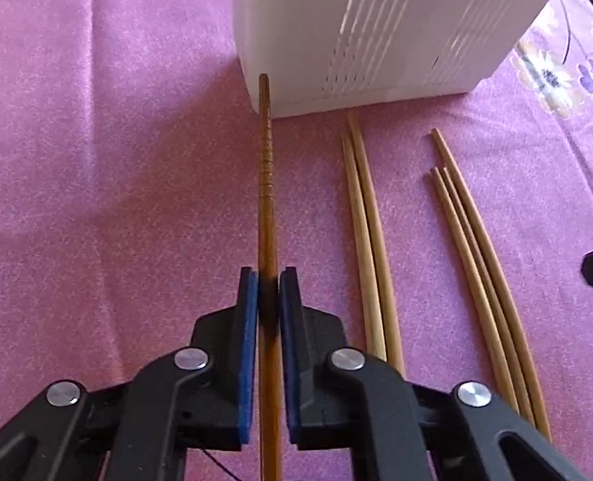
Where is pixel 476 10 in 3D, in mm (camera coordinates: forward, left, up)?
(131, -74, 88)

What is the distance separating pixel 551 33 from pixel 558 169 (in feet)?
0.42

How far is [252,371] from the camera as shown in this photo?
84 millimetres

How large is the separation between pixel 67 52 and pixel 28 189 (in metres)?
0.09

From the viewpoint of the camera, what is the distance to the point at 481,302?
172 mm

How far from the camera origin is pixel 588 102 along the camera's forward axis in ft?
0.74

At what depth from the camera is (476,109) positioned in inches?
8.08

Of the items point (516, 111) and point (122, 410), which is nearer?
point (122, 410)

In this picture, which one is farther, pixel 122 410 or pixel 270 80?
pixel 270 80

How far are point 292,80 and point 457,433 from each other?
138 mm

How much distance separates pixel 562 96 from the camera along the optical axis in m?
0.22

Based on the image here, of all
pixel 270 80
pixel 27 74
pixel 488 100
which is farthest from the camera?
pixel 488 100

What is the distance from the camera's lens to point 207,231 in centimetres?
16.9

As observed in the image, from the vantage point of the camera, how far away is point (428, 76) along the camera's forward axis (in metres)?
0.17

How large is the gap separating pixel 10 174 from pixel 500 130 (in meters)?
0.26

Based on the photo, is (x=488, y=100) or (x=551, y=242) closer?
(x=551, y=242)

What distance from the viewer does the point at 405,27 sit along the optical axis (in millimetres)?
135

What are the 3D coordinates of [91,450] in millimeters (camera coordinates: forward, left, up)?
(63, 38, -42)

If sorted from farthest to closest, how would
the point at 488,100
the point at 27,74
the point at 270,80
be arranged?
the point at 488,100
the point at 27,74
the point at 270,80

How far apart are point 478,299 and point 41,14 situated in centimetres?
29.8

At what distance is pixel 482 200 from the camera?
0.622 feet

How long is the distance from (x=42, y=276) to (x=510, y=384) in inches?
8.51

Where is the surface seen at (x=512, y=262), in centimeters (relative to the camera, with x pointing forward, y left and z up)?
(18.3, -10.8, -1.4)
